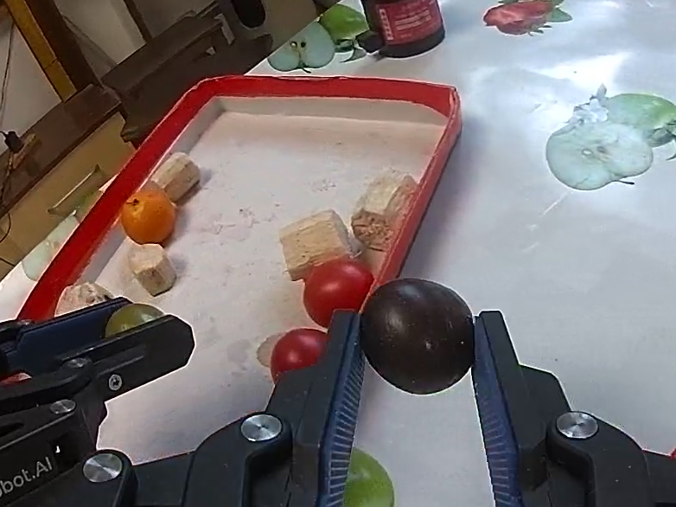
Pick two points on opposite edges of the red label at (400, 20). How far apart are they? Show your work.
Physical size: about 4.8 cm
Edge pixels: (380, 26), (439, 9)
Size in the image = sqrt((439 - 380)^2 + (26 - 9)^2) = 61 px
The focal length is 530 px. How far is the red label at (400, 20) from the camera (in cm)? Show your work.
Depth = focal length * physical size / size in the image = 530 * 4.8 / 61 = 41.7 cm
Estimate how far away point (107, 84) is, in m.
1.406
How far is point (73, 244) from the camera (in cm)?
28.2
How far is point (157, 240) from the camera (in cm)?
29.5
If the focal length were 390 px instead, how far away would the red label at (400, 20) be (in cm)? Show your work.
Depth = focal length * physical size / size in the image = 390 * 4.8 / 61 = 30.7 cm
